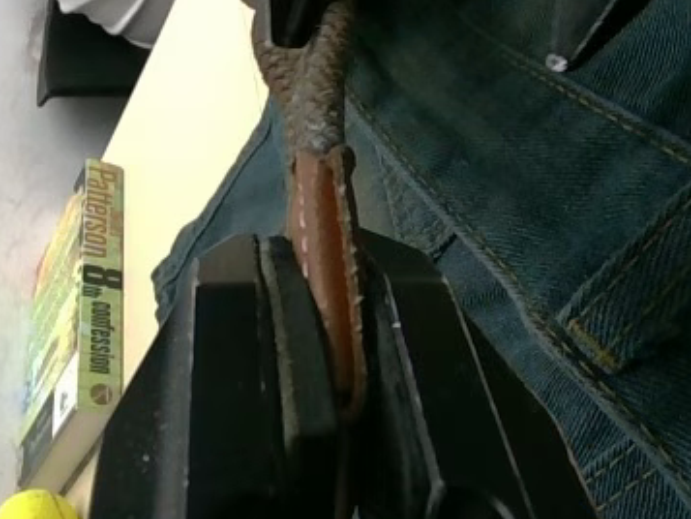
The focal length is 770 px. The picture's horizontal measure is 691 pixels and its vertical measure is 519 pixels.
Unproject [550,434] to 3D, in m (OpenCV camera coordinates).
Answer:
(0.017, 0.015, 0.067)

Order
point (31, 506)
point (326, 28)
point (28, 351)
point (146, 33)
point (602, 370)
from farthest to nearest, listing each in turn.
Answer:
point (146, 33) > point (28, 351) > point (31, 506) > point (602, 370) > point (326, 28)

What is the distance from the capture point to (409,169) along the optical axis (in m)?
0.241

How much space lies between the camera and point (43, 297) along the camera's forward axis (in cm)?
68.1

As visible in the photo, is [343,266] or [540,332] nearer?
[343,266]

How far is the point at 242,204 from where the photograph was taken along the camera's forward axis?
39.7 cm

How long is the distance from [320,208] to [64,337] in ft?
1.789

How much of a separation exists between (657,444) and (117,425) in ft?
0.386

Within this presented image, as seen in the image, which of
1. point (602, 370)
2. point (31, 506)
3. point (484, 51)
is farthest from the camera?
point (31, 506)

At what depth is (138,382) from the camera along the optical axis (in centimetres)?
6.7

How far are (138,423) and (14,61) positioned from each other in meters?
0.969

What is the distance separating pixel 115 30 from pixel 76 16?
85 millimetres

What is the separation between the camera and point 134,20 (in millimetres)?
856

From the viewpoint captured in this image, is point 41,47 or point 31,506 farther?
point 41,47

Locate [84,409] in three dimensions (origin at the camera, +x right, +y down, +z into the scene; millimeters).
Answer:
(-182, 104, 516)

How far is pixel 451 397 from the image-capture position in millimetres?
66

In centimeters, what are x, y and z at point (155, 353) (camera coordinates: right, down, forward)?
(-1.8, 0.9, 7.0)

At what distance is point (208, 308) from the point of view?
0.233 feet

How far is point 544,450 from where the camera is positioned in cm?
6.5

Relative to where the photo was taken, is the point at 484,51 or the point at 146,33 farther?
the point at 146,33

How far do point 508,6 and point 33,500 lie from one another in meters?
0.478

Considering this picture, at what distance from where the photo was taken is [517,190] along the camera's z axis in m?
0.200
